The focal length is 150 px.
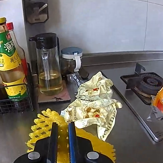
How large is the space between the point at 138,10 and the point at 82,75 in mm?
459

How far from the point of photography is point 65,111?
1.147 ft

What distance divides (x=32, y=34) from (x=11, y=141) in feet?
1.473

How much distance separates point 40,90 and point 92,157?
1.470 ft

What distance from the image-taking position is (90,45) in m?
0.694

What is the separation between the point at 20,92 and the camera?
38.8 centimetres

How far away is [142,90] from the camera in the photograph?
1.642 ft

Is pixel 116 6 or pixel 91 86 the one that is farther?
pixel 116 6

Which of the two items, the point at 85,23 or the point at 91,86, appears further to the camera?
the point at 85,23

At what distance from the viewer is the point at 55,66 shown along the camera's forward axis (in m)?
0.454

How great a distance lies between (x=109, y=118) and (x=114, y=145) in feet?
0.220

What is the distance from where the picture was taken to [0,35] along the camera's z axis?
0.309 m

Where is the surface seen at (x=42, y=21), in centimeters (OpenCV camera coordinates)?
(-13.8, -22.4, 50.7)

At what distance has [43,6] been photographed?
478 mm

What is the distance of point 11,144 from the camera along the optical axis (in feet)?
1.007

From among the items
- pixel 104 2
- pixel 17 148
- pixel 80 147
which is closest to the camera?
pixel 80 147

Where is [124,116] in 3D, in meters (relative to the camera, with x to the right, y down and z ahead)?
(0.124, 0.099, 0.405)

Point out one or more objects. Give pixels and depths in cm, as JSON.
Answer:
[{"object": "gas hob", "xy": [143, 88], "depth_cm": 49.9}, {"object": "crumpled pale yellow wrapper", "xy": [95, 103], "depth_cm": 37.2}]
